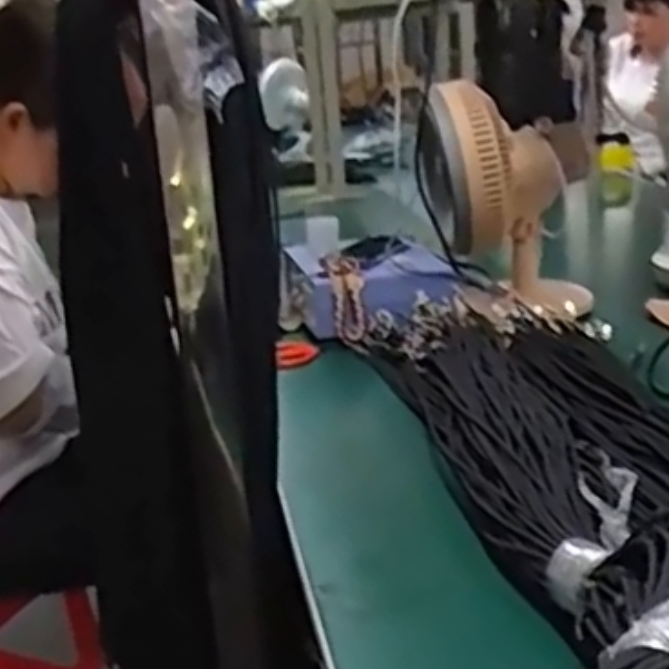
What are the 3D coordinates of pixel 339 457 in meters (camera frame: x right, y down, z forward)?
(0.006, 0.139, 1.176)

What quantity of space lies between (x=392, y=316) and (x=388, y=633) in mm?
637

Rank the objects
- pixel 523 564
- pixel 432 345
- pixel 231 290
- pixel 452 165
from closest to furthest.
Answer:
pixel 523 564 → pixel 231 290 → pixel 432 345 → pixel 452 165

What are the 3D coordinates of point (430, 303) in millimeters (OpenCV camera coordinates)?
(122, -39, 1327)

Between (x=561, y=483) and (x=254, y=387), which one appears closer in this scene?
(x=561, y=483)

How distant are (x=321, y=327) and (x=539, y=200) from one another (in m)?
0.345

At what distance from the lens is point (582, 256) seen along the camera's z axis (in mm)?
2791

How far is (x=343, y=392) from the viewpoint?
1349 mm

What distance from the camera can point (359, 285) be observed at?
1362mm

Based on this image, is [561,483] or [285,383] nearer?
[561,483]

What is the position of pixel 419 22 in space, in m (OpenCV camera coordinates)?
(0.213, -0.784, 2.620)

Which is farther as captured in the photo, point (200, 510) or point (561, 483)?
point (200, 510)

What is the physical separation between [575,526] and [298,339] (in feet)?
2.259

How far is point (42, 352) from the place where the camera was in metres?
1.275

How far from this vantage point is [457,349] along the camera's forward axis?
1111 millimetres

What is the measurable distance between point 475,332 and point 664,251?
1.886 feet

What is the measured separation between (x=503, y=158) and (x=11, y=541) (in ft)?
2.577

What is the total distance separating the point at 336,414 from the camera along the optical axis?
1.336m

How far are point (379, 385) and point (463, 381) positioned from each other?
0.318 metres

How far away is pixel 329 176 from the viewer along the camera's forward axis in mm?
2575

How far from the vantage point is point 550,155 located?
1381mm

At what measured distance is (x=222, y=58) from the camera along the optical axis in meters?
0.754

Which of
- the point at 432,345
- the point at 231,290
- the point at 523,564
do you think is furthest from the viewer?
the point at 432,345
